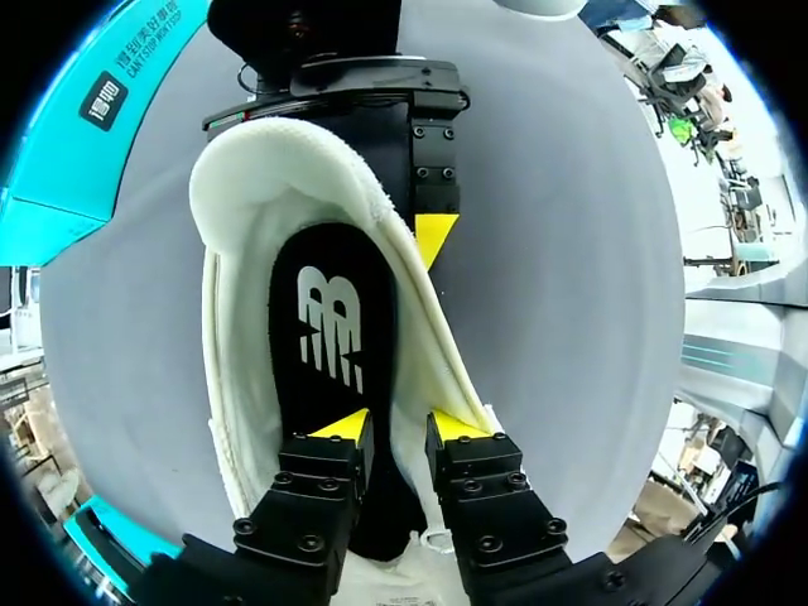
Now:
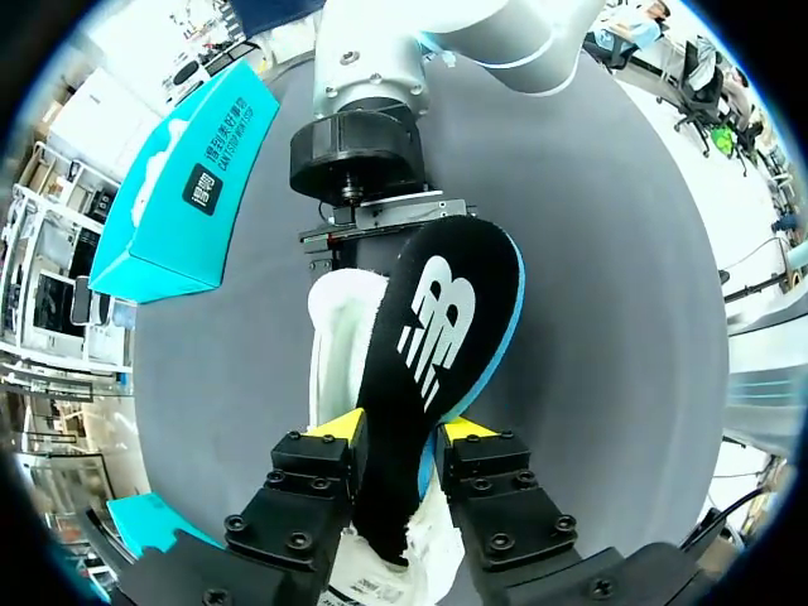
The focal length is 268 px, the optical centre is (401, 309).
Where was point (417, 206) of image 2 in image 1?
[388, 69]
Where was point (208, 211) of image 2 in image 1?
[105, 126]
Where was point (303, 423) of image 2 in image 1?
[220, 393]
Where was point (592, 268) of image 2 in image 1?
[578, 198]
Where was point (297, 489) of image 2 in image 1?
on the gripper
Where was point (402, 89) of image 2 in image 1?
out of view
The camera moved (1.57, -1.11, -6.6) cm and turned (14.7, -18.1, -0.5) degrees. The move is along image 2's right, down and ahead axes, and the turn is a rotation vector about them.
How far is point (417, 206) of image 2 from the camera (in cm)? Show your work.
Same point in image 1: (388, 69)
Lens distortion: too large to triangulate
Depth by eye: about 16.4 cm
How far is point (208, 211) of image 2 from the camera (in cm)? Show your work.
Same point in image 1: (105, 126)
Lens distortion: too large to triangulate
Depth by eye: about 25.1 cm
